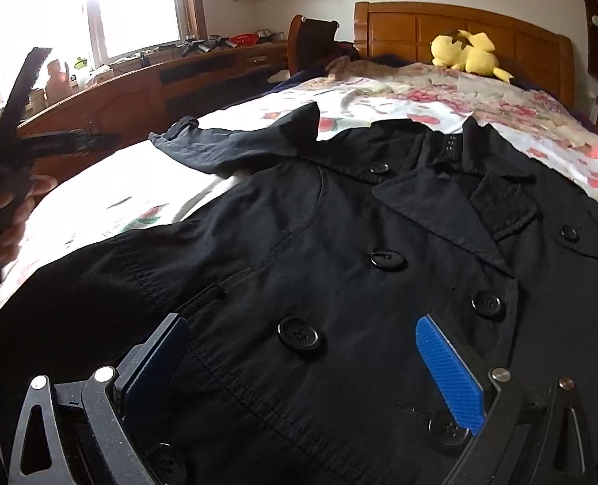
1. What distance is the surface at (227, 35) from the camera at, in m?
1.473 m
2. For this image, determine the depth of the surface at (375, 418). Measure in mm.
93 mm
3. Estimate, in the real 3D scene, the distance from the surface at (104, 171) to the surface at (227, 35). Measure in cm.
171.1 cm
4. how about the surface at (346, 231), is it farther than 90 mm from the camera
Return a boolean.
true
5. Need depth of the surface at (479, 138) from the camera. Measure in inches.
12.3 in
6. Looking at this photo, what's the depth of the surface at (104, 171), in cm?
41.6 cm
